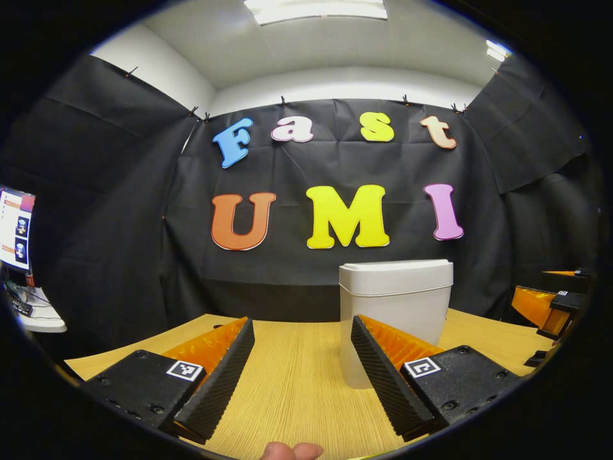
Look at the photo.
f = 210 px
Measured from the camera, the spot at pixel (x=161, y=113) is 69.8 cm away.
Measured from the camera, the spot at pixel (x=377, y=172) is 85.6 cm away.
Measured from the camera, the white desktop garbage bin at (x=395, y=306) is 26.3 cm away.
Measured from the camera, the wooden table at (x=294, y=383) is 31.0 cm away.
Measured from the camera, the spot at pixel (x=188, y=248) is 79.3 cm away.
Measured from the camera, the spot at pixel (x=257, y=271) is 78.1 cm away.
